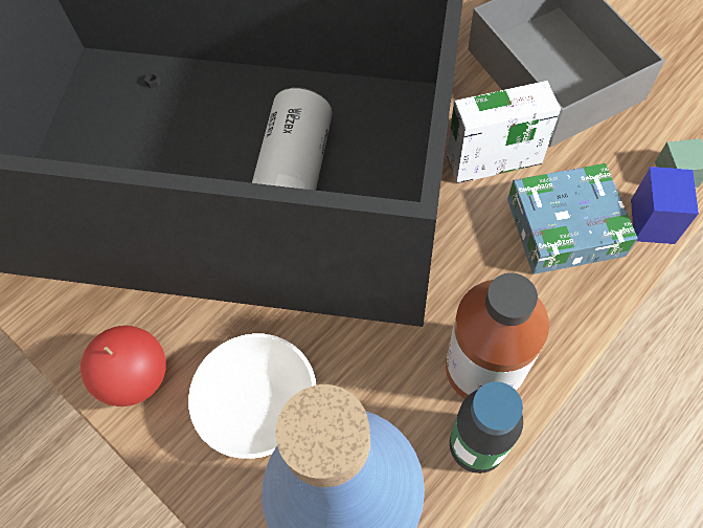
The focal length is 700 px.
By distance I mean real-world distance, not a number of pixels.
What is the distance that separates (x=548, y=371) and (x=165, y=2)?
461 mm

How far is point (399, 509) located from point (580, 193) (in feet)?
1.177

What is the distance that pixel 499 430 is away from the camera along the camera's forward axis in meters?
0.412

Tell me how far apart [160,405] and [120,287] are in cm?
11.0

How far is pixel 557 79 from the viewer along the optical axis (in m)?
0.663

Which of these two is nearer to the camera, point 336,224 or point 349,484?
point 349,484

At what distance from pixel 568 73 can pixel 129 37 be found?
0.426m

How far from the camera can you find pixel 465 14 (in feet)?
2.329

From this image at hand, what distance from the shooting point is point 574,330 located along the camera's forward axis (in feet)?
1.806

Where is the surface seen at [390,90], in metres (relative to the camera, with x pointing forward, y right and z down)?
(0.665, 0.038, -0.166)

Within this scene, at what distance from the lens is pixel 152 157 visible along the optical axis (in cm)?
64.2

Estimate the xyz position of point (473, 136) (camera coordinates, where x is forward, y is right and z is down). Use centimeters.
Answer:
(55.9, 9.9, -10.3)

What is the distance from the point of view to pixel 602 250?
557 mm

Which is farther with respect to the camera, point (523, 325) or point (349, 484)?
point (523, 325)

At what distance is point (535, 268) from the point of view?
0.564m

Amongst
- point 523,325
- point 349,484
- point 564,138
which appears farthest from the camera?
point 564,138

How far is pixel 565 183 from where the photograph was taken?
0.574 metres
